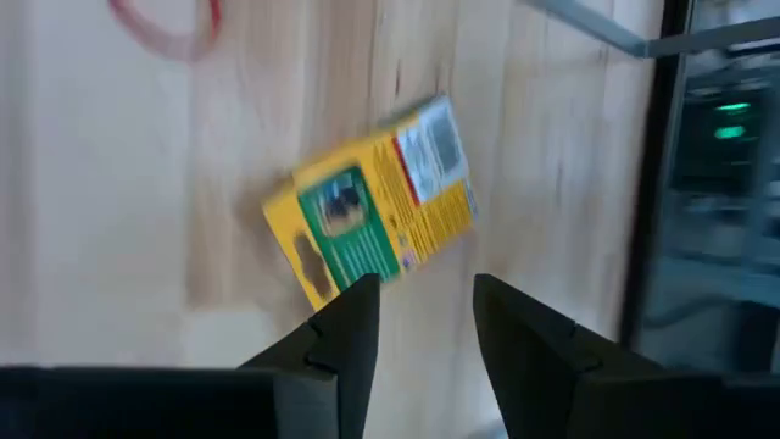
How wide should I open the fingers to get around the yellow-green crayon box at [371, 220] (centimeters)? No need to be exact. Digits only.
7
